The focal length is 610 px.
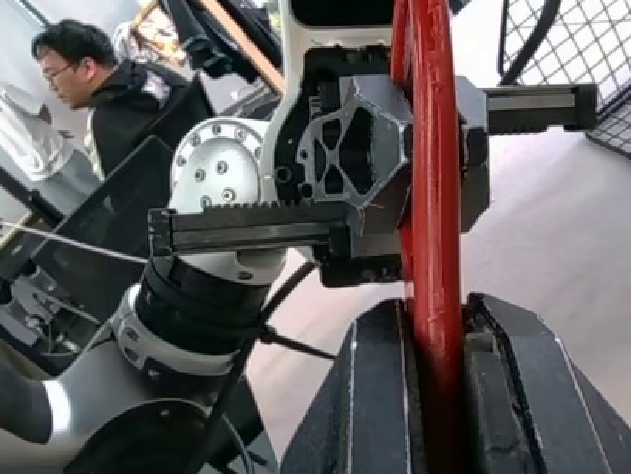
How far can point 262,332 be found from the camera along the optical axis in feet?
1.018

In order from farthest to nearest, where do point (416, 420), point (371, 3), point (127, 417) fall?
1. point (127, 417)
2. point (371, 3)
3. point (416, 420)

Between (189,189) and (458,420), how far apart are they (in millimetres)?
219

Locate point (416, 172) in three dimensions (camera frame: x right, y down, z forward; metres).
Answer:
(0.013, -0.008, 0.080)

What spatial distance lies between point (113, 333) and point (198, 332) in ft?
0.173

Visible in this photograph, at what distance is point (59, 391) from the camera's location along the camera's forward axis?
314 millimetres

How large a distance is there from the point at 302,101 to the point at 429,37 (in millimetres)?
93

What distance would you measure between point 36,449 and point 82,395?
31 millimetres

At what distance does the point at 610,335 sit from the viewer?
24.9 cm

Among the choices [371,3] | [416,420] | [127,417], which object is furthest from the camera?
[127,417]

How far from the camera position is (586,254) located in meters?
0.293

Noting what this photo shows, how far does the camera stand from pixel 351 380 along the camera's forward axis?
0.230 ft

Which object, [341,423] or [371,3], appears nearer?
[341,423]

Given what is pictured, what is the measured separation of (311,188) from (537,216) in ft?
0.704

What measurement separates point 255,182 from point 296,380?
0.599ft

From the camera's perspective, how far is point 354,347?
7.6cm

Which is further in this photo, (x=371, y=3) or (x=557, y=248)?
(x=557, y=248)

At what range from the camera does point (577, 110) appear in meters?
0.161

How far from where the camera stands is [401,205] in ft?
0.376

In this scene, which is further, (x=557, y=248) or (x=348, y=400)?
(x=557, y=248)

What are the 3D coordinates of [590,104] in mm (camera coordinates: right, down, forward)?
(75, -36, 162)

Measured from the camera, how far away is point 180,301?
0.289 m

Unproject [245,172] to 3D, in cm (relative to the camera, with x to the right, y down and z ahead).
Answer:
(-2.9, -2.7, 26.5)
